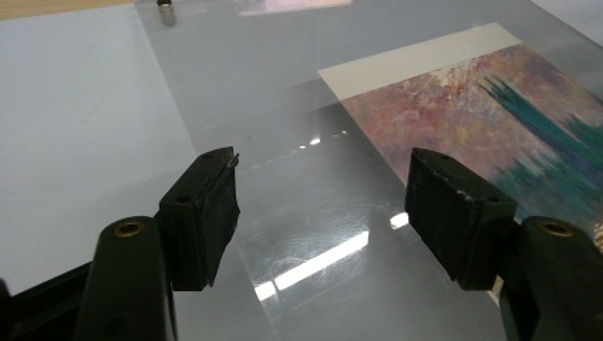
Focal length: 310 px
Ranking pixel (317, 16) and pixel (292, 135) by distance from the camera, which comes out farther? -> pixel (317, 16)
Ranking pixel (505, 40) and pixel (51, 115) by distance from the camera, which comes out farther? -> pixel (505, 40)
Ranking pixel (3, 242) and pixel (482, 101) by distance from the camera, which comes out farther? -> pixel (482, 101)
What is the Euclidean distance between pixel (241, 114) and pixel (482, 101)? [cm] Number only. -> 12.2
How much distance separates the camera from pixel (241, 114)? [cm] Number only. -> 16.4
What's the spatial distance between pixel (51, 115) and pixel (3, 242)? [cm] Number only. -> 5.9
